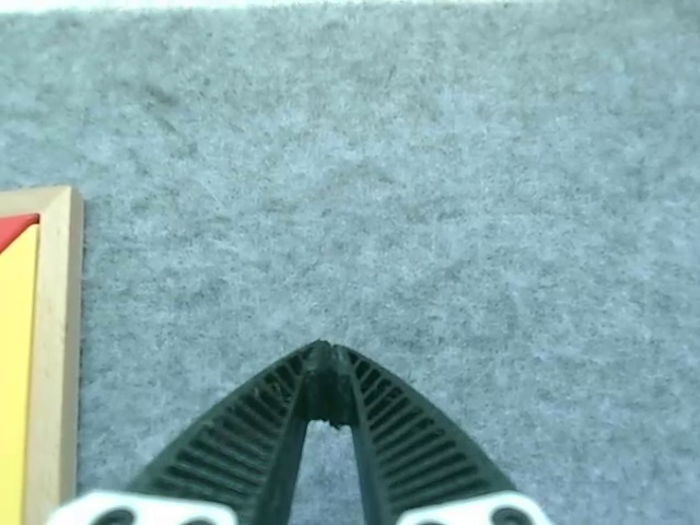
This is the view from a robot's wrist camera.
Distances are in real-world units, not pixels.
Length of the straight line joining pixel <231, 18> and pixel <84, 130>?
Around 6.9cm.
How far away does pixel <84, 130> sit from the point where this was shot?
Around 17.5cm.
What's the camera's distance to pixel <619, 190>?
Around 17.3cm.
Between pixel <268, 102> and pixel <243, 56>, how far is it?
Around 2.2cm.
